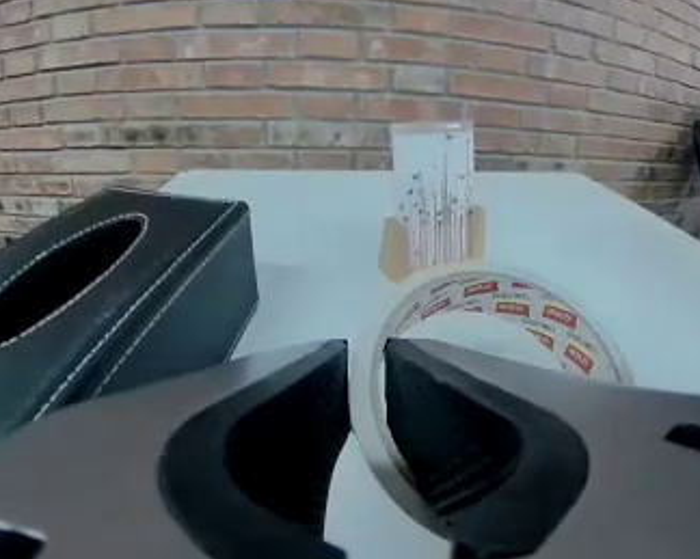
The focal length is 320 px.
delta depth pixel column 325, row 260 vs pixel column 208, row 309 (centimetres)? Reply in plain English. Measured from the camera, pixel column 325, row 260 sits behind pixel column 208, row 309 by 15.2 cm.
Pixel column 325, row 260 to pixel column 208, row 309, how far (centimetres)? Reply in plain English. The direct distance between pixel column 325, row 260 and pixel column 208, row 309 works out to 16.7 cm.
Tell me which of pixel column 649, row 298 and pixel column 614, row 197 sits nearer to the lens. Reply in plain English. Comparing pixel column 649, row 298 with pixel column 614, row 197, the nearer to the camera is pixel column 649, row 298.
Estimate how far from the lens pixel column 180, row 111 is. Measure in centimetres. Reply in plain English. Pixel column 180, row 111 sits 57.4 cm from the camera.
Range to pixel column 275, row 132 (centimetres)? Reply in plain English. Seen from the camera, pixel column 275, row 132 lies at a depth of 61.5 cm.
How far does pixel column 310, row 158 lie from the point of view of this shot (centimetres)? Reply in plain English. From where the picture was taken, pixel column 310, row 158 is about 65.2 cm away.
